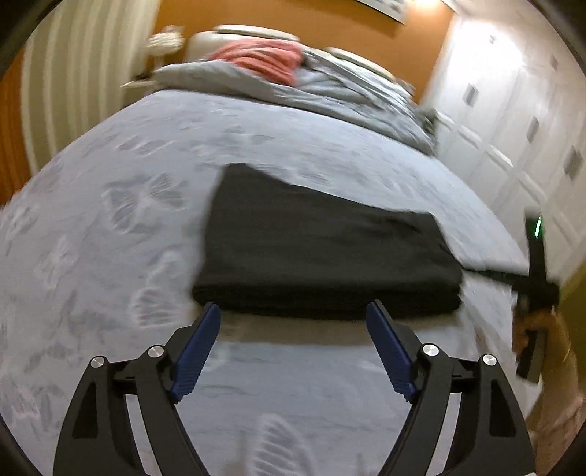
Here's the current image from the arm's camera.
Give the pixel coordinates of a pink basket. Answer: Can't see any pink basket.
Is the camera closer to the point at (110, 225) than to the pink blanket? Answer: Yes.
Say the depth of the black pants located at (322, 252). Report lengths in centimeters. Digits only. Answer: 22
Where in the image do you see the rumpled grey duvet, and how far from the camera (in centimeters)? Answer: (311, 87), 101 centimeters
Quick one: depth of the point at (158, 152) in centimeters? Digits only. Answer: 33
